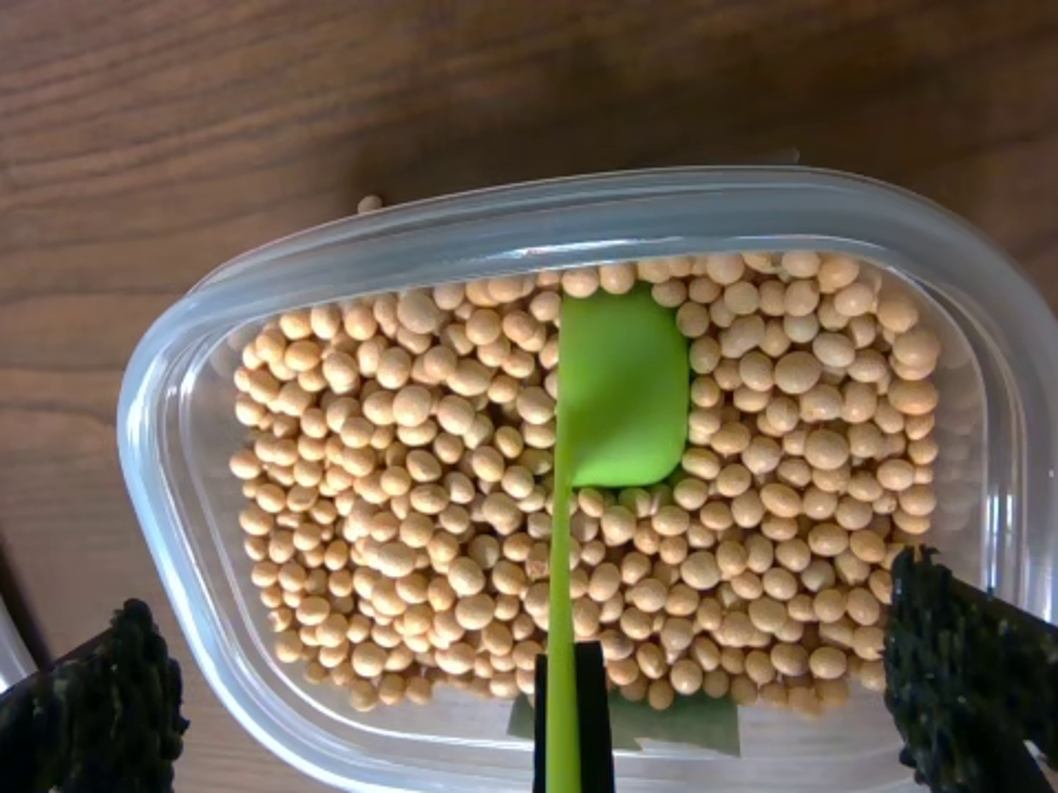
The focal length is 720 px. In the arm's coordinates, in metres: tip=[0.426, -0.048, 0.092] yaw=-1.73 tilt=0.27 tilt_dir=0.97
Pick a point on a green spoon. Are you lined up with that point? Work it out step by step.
Green spoon: pixel (621, 438)
Where the gripper would land: (568, 492)
Gap right in the picture ≈ 0.011 m
Gap up in the picture ≈ 0.014 m
Picture right, in the arm's axes = (cos(yaw), sin(yaw)) = (cos(-1.73), sin(-1.73)) = (-0.159, -0.987)
Picture up, in the arm's axes = (-sin(yaw), cos(yaw)) = (0.987, -0.159)
Move = gap right * picture right + gap up * picture up = 0.011 * (-0.159, -0.987) + 0.014 * (0.987, -0.159) = (0.012, -0.013) m
Target = tip + move = (0.426, -0.048) + (0.012, -0.013) = (0.438, -0.061) m
Length of the move = sqrt(0.012^2 + (-0.013)^2) = 0.018 m
Lined up (within 0.02 m)? 0.018 < 0.02, so yes
